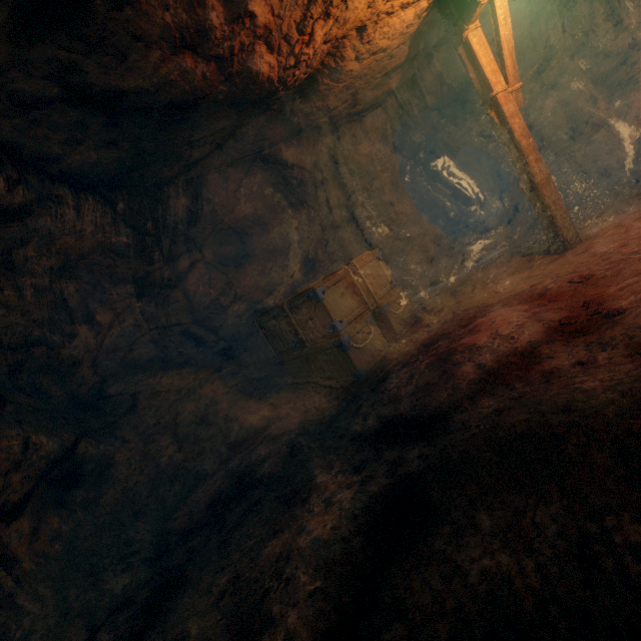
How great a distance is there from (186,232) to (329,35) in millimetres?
5076

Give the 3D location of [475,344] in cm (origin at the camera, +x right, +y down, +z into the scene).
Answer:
(190, 29, 394)

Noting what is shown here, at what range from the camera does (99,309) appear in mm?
6305

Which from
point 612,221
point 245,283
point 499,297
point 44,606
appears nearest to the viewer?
point 44,606

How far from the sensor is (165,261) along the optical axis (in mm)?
7047

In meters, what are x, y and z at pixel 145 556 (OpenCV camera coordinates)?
(-2.04, 2.75, 3.74)

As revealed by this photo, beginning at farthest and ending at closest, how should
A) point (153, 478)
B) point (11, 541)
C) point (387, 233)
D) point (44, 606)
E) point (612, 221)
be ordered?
point (387, 233) → point (612, 221) → point (153, 478) → point (11, 541) → point (44, 606)

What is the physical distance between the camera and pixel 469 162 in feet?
58.5

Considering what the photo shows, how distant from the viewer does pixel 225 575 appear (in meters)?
2.66

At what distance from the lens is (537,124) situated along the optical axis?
1012cm

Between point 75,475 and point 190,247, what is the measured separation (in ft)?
17.5

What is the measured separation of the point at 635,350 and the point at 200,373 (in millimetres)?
6256

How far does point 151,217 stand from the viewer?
21.3 ft

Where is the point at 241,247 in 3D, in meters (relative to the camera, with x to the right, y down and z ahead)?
(-2.25, -2.08, 9.16)

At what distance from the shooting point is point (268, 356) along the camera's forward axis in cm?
847

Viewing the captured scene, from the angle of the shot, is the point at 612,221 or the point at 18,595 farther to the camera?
the point at 612,221

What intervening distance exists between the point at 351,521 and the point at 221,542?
1.57m

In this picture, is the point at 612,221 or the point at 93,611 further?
the point at 612,221

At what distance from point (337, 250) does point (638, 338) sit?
823 cm

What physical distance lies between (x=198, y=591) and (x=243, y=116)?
7.12 m

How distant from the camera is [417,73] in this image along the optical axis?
27.8 feet

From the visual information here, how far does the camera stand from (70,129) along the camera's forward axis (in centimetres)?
426
